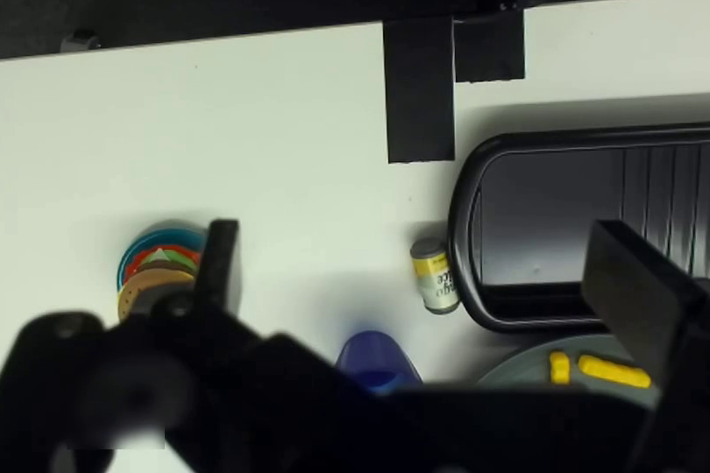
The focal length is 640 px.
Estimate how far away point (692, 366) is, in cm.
9.2
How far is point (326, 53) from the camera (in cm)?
48.8
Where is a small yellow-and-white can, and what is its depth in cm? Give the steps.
Location: (436, 277)
Edges: (424, 237), (443, 313)
Size in the image = sqrt((443 - 424)^2 + (313 - 237)^2) = 78 px
True size ≈ 6.0 cm
Distance from the camera = focal length * true size / size in the image = 640 * 6.0 / 78 = 49.2 cm
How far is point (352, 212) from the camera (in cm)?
51.2
